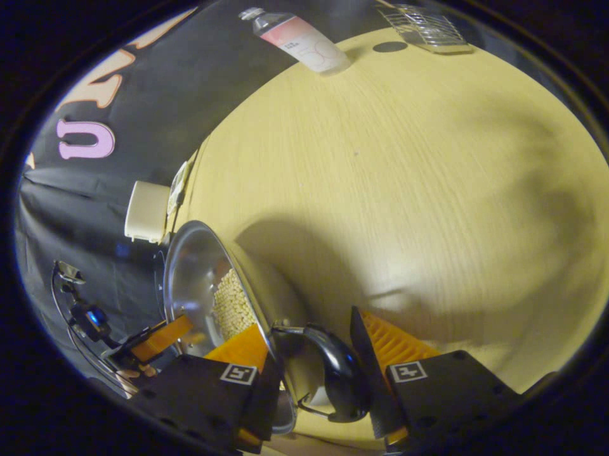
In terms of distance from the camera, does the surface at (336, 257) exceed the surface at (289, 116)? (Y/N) N.
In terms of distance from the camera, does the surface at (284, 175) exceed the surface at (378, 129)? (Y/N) Y.
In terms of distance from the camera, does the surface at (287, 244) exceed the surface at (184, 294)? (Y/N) N.
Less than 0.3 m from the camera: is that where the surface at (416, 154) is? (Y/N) Y.
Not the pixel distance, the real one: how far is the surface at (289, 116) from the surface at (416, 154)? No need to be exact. 0.20 m.
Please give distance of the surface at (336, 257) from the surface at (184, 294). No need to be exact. 0.23 m.
